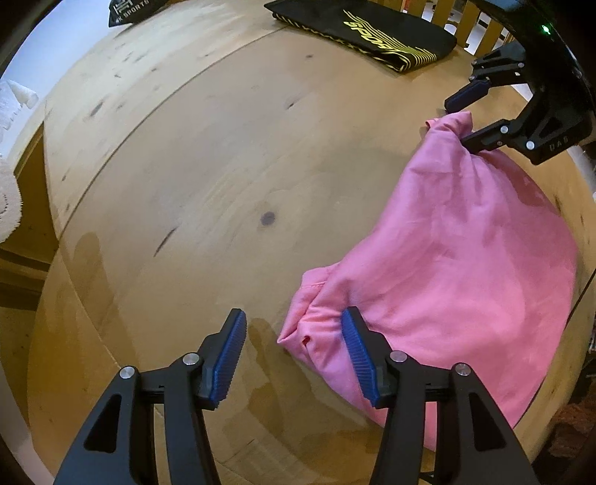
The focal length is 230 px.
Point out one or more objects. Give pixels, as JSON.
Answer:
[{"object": "black drawstring bag", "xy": [130, 11]}, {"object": "round wooden table", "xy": [209, 157]}, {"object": "pink garment", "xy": [447, 261]}]

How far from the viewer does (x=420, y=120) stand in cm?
18.8
